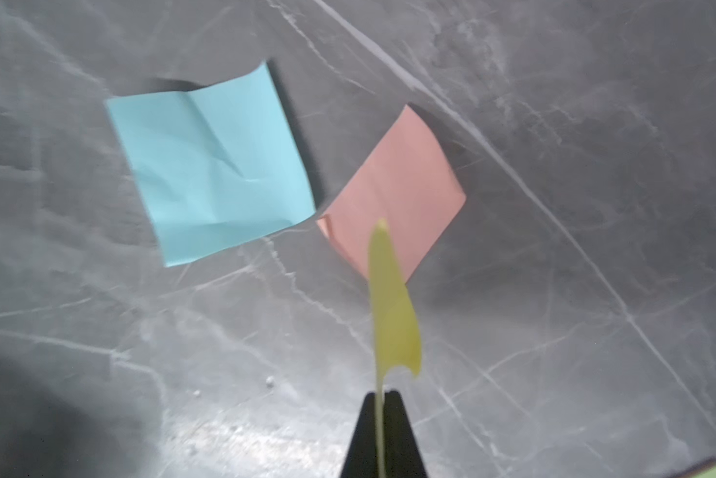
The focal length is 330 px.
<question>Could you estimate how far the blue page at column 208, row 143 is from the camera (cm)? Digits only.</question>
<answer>16.4</answer>
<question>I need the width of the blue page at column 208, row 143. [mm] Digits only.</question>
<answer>72</answer>
